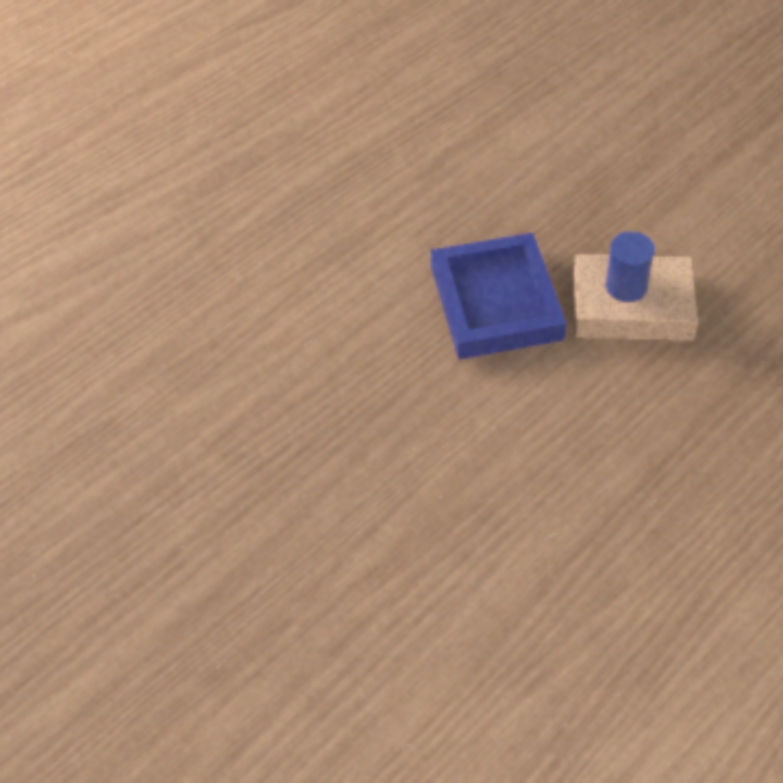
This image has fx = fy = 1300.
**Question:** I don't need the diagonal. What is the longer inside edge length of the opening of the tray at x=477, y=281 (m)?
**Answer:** 0.062

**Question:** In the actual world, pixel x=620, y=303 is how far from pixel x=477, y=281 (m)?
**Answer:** 0.095

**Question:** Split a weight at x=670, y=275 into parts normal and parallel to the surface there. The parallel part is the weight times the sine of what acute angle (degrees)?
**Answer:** 0

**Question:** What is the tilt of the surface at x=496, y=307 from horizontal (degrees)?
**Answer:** 0

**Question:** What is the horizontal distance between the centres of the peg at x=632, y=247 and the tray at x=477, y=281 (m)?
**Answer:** 0.083

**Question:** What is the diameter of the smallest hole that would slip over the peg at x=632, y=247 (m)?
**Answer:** 0.028

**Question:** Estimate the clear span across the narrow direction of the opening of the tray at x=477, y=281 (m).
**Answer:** 0.052

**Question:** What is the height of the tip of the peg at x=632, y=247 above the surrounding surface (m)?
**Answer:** 0.036

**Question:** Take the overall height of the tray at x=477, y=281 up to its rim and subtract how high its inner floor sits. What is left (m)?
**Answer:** 0.008

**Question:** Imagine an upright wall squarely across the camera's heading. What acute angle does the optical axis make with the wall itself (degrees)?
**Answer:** 36

